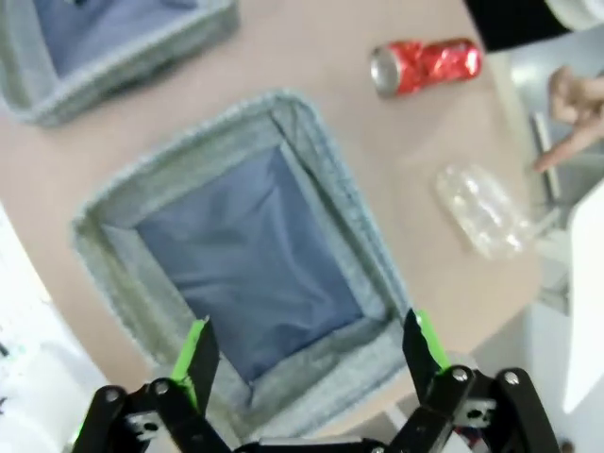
**Find the distance between the spot at pixel x=221, y=161 and the camera. Use millimetres. Just the number.**
308

**Between the spot at pixel x=362, y=374 and the crushed bottle @ x=481, y=212, which is at greater depth?**
crushed bottle @ x=481, y=212

**How far is the spot at pixel x=377, y=421 located from the crushed bottle @ x=481, y=212 in millimetres? Just the number.**
1555

**Between the spot at pixel x=377, y=421 and the spot at pixel x=424, y=59, which is nearer the lens?**
spot at pixel x=424, y=59

